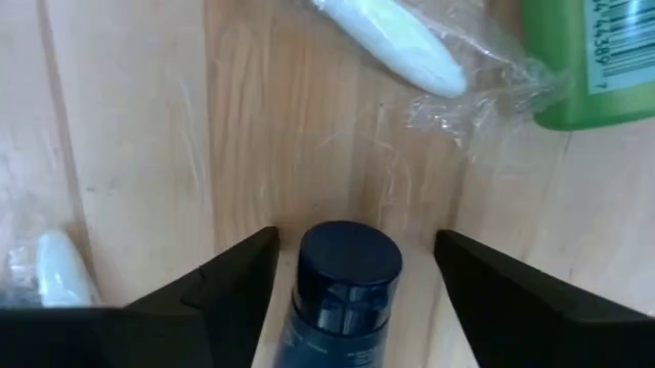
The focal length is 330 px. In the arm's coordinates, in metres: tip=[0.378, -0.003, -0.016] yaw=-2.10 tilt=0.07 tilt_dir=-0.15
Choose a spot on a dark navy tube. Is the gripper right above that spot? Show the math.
Dark navy tube: at (343, 281)
Where the gripper would land: (361, 241)
Offset right in the image ≈ -0.007 m
Offset up in the image ≈ 0.005 m (measured in the arm's xy plane; from this camera angle, the point appears below the landing spot)
Image right, in the arm's axes = (cos(yaw), sin(yaw)) = (cos(-2.10), sin(-2.10)) = (-0.505, -0.863)
Image up, in the arm's axes = (-sin(yaw), cos(yaw)) = (0.863, -0.505)
Move = offset right × image right + offset up × image up = -0.007 × (-0.505, -0.863) + 0.005 × (0.863, -0.505) = (0.008, 0.004) m
New position = tip + move = (0.378, -0.003) + (0.008, 0.004) = (0.386, 0.001) m
Length of the move = √(0.008² + 0.004²) = 0.009 m
Lined up (within 0.02 m)? 0.009 < 0.02, so yes
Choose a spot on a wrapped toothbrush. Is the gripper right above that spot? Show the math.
Wrapped toothbrush: at (394, 41)
Where the gripper would land: (361, 241)
Offset right in the image ≈ 0.005 m
Offset up in the image ≈ 0.059 m
Image right, in the arm's axes = (cos(yaw), sin(yaw)) = (cos(-2.10), sin(-2.10)) = (-0.505, -0.863)
Image up, in the arm's axes = (-sin(yaw), cos(yaw)) = (0.863, -0.505)
Move = offset right × image right + offset up × image up = 0.005 × (-0.505, -0.863) + 0.059 × (0.863, -0.505) = (0.048, -0.034) m
New position = tip + move = (0.378, -0.003) + (0.048, -0.034) = (0.426, -0.037) m
Length of the move = √(0.048² + (-0.034)²) = 0.059 m
Lined up (within 0.02 m)? 0.059 ≥ 0.02, so no
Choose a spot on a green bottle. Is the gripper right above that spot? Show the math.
Green bottle: at (593, 61)
Where the gripper would land: (361, 241)
Offset right in the image ≈ 0.043 m
Offset up in the image ≈ 0.054 m
Image right, in the arm's axes = (cos(yaw), sin(yaw)) = (cos(-2.10), sin(-2.10)) = (-0.505, -0.863)
Image up, in the arm's axes = (-sin(yaw), cos(yaw)) = (0.863, -0.505)
Move = offset right × image right + offset up × image up = 0.043 × (-0.505, -0.863) + 0.054 × (0.863, -0.505) = (0.025, -0.064) m
New position = tip + move = (0.378, -0.003) + (0.025, -0.064) = (0.403, -0.067) m
Length of the move = √(0.025² + (-0.064)²) = 0.069 m
Lined up (within 0.02 m)? 0.069 ≥ 0.02, so no
